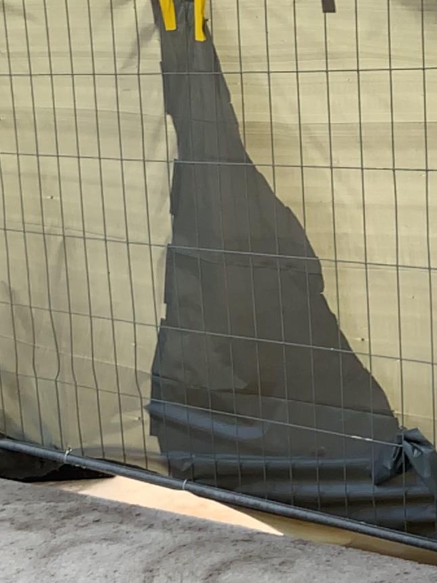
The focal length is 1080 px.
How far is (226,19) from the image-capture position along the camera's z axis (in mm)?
3442

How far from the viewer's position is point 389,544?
3.45 metres

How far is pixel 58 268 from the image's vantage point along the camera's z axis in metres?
4.42

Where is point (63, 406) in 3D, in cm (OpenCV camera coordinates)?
(-62, 46, 442)

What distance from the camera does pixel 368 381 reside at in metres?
3.60

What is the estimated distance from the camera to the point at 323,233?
3.58 meters

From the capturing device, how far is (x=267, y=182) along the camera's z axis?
11.8 ft

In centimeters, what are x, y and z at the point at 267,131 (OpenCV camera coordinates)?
(16, -52, 354)

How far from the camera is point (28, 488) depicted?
413cm

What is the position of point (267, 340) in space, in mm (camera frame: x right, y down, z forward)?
(167, 166, 3714)

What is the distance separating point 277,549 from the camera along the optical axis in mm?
3400

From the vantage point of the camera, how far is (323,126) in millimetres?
3418
